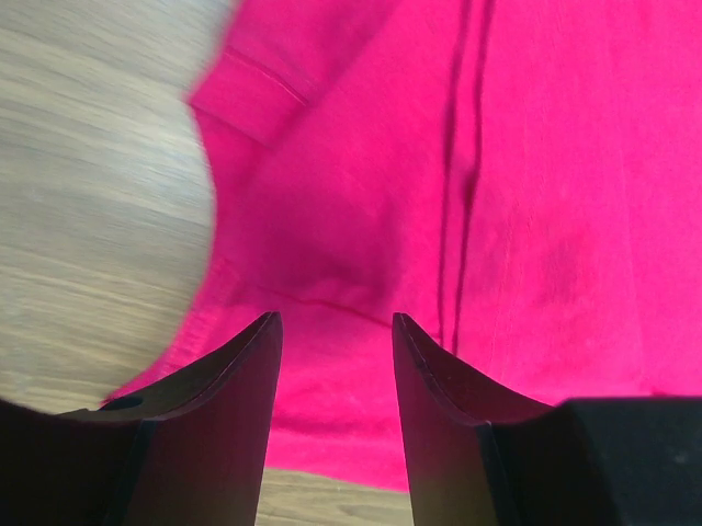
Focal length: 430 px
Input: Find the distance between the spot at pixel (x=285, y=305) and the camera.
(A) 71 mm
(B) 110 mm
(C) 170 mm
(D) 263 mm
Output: C
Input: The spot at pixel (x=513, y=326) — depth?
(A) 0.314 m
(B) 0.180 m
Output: B
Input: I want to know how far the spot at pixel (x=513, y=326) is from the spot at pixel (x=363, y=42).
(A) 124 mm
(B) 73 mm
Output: A
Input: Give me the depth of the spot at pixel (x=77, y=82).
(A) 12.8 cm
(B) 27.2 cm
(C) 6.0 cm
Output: A
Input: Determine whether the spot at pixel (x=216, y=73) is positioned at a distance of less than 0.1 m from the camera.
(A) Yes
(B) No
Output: B
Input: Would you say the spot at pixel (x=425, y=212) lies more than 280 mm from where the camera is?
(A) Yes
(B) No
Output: B
